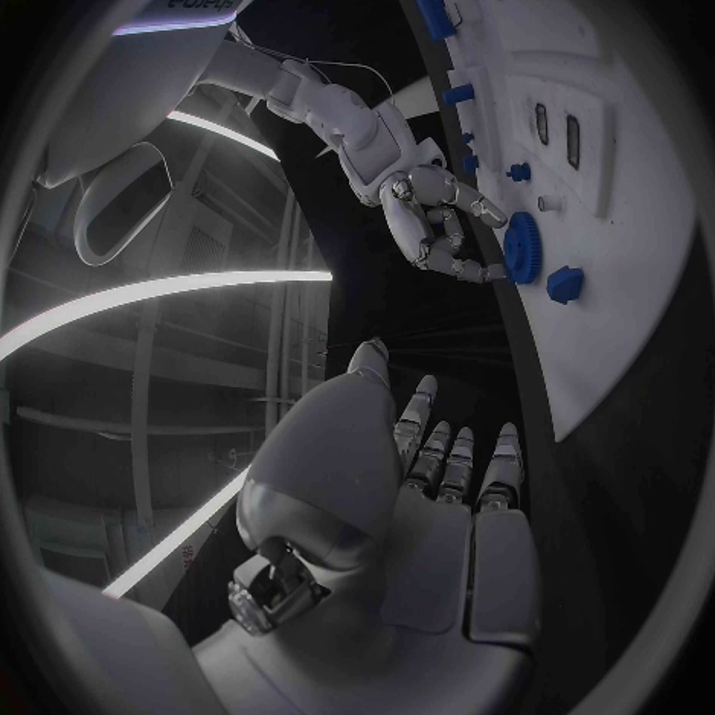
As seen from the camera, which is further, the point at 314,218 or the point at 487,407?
the point at 314,218

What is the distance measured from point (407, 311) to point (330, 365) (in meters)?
0.590

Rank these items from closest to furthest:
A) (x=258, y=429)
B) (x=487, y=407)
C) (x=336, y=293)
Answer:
(x=487, y=407)
(x=336, y=293)
(x=258, y=429)

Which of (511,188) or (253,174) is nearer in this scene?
(511,188)

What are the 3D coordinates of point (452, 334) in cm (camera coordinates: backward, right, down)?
(-103.3, 50.8, -10.1)

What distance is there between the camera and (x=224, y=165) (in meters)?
2.101

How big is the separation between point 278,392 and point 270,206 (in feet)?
7.767

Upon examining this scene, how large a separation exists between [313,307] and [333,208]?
1.695 m

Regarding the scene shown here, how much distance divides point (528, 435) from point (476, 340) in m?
0.809

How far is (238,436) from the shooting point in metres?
2.188

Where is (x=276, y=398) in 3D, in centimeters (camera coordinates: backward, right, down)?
(-208.4, -86.7, 34.9)

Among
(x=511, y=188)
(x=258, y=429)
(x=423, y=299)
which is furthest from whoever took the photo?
(x=258, y=429)

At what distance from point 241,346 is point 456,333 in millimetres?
2341

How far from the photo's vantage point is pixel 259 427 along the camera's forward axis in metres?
2.222

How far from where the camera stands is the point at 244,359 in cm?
232.6

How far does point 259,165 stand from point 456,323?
3.281 meters

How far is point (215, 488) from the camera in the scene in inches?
78.77

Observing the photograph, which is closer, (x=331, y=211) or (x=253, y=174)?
(x=331, y=211)

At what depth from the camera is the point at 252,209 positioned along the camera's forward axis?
2.500 metres

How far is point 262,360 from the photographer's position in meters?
2.518

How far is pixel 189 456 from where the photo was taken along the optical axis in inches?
72.41

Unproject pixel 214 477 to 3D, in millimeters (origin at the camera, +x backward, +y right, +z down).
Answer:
(-2033, -1796, 1190)

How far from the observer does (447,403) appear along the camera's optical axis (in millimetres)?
813
